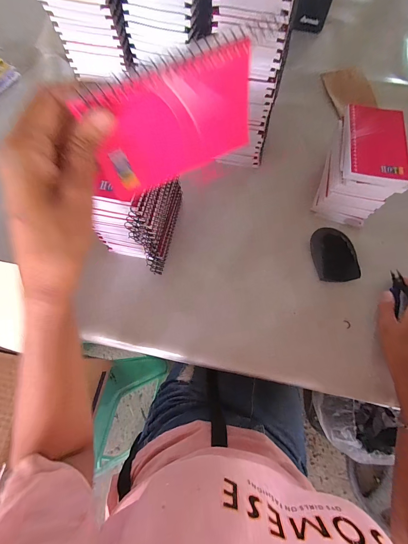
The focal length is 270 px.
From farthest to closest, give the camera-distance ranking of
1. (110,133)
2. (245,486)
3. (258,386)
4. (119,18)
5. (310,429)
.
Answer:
1. (310,429)
2. (258,386)
3. (119,18)
4. (245,486)
5. (110,133)

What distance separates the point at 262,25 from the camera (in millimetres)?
313

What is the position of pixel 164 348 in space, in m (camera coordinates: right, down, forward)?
(-0.058, 0.113, 0.394)

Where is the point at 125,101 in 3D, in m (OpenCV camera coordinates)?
(-0.052, -0.113, 0.177)

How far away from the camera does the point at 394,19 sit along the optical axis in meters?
0.61

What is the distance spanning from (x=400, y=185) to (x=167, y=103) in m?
0.35

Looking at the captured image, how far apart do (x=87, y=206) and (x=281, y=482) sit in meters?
0.33

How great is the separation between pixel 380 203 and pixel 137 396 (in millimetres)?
1048

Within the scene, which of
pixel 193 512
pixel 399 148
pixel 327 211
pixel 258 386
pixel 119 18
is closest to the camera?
pixel 193 512

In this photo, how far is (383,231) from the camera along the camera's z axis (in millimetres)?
457

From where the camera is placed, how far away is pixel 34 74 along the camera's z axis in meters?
0.55

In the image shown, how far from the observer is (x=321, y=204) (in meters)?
0.44

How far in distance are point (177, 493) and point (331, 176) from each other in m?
0.45

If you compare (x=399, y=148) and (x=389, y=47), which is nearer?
(x=399, y=148)

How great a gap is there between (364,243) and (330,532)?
15.05 inches

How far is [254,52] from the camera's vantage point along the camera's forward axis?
338mm

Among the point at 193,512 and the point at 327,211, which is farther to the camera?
the point at 327,211

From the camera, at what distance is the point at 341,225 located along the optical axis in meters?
0.46

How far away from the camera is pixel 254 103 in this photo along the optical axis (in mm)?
395

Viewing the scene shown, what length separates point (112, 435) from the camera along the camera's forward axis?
40.44 inches

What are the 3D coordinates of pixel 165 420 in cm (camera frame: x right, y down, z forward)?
(-6.9, 26.5, 47.7)

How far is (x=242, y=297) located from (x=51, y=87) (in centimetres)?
33.5

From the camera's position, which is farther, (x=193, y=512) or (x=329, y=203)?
(x=329, y=203)
